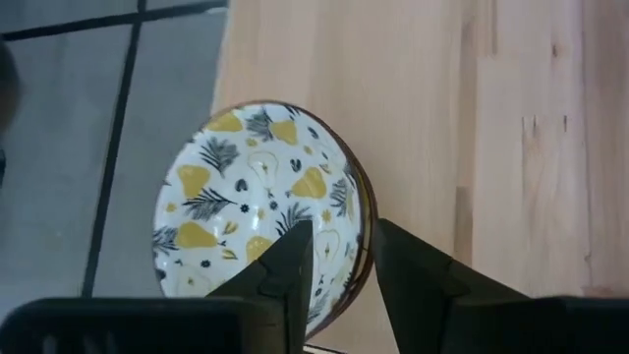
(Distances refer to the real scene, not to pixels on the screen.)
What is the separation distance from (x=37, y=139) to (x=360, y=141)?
2.099 m

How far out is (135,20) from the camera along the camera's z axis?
159.7 cm

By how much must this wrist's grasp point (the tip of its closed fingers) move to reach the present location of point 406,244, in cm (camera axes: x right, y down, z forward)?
(1.4, -0.2, -2.5)

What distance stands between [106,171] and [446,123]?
1596mm

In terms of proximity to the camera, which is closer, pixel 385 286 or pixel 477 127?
pixel 385 286

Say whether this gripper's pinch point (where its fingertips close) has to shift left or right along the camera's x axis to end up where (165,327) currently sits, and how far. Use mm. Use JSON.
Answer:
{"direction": "left", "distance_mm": 27}

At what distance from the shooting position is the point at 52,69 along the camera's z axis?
1729mm

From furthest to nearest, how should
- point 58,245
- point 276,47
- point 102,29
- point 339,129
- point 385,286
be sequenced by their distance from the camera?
point 102,29 → point 58,245 → point 276,47 → point 339,129 → point 385,286

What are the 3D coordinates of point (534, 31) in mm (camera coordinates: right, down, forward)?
(238, -161, 344)

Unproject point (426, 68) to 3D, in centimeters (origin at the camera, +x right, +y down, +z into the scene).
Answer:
(7.8, -8.0, 22.6)

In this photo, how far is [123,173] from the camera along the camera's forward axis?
4.732 ft

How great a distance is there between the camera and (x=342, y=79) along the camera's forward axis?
0.246m

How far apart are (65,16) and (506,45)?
2.269m

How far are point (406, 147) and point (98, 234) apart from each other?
1620 millimetres

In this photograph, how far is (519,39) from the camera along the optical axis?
34.7 centimetres

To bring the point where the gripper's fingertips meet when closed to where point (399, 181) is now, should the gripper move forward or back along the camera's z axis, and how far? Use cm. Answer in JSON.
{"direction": "forward", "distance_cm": 10.9}

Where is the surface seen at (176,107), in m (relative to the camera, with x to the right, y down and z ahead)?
(-0.623, -0.320, 1.407)

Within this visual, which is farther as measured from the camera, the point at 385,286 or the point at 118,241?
the point at 118,241

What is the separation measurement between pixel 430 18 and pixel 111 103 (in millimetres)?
1720

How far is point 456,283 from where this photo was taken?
64 mm

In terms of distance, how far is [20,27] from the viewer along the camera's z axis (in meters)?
1.865

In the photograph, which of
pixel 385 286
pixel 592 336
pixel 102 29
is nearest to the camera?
pixel 592 336

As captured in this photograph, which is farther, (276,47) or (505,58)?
(505,58)

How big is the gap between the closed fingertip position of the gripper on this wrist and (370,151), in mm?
129

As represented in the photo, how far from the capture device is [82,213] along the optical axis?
1.483 m

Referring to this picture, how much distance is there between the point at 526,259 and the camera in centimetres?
30.8

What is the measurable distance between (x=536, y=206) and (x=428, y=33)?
21.0cm
